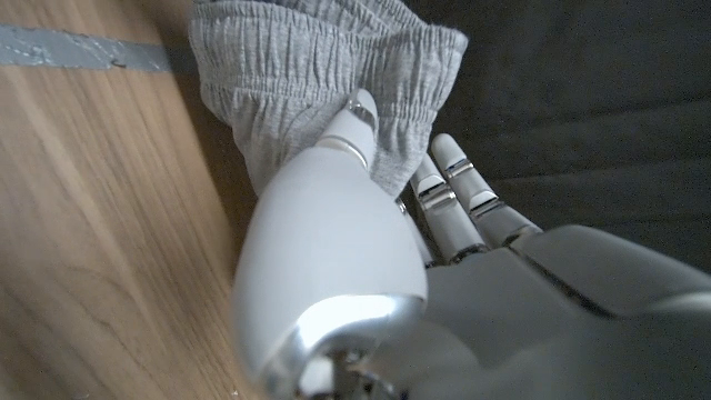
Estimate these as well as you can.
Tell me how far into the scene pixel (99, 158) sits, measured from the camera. about 0.145 metres
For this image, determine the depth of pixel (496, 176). about 0.503 metres
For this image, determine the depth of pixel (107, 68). about 0.153 metres
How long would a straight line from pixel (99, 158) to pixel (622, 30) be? about 0.620 metres
